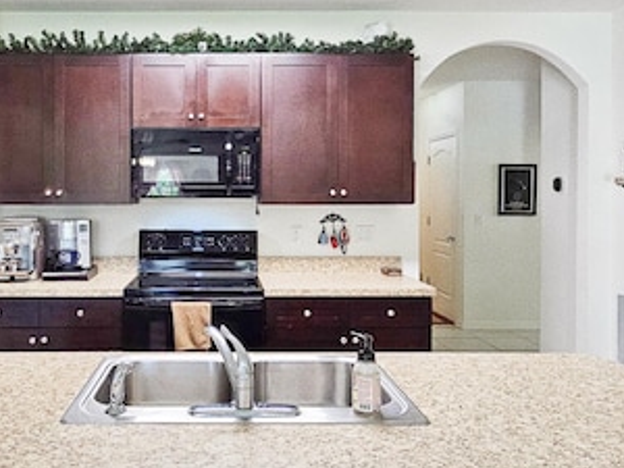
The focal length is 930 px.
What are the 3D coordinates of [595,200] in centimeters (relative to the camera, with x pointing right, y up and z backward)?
(164, 18, -569)

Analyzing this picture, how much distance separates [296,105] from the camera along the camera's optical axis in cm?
512

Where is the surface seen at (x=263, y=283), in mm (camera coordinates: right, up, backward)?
(-261, -265, -4926)

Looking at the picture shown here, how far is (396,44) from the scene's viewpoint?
17.1 feet

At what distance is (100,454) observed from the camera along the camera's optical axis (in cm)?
160

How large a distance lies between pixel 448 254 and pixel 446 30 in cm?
415

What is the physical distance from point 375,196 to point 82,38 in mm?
1794

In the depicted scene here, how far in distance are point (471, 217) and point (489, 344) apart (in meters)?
1.41

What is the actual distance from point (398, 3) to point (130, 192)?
1.79 metres

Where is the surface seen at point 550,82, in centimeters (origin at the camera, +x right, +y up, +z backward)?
(156, 99, -649)

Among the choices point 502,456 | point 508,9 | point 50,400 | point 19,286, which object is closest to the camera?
point 502,456

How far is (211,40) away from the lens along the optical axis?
5074mm

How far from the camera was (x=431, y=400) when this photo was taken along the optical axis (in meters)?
2.12

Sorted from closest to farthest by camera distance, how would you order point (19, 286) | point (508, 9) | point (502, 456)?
point (502, 456) → point (19, 286) → point (508, 9)

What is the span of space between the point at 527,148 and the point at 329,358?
22.6ft

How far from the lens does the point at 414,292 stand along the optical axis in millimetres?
4821

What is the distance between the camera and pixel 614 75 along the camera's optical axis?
570 centimetres

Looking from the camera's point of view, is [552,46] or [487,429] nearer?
[487,429]

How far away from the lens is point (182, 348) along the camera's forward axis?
4.49 meters

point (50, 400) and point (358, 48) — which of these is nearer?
point (50, 400)

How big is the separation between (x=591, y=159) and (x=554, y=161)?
0.78 meters

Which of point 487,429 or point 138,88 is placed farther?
point 138,88

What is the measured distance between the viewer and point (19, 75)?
4963mm
